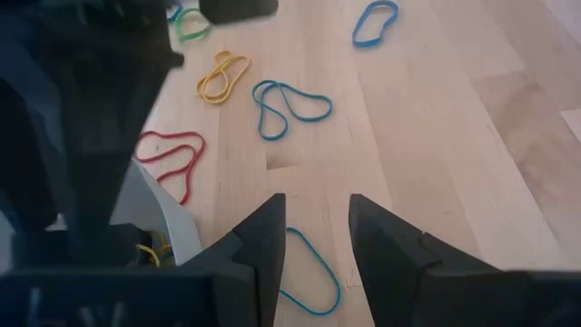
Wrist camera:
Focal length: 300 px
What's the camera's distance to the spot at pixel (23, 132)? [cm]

12 centimeters or so.

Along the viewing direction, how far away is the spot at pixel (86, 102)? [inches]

4 inches from the camera.

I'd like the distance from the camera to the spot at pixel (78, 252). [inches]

That's 5 inches.

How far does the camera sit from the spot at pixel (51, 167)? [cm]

It's about 10 centimeters away.

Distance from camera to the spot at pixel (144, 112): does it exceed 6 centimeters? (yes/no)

Yes

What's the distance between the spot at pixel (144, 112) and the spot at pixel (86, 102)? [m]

Around 0.02 meters.

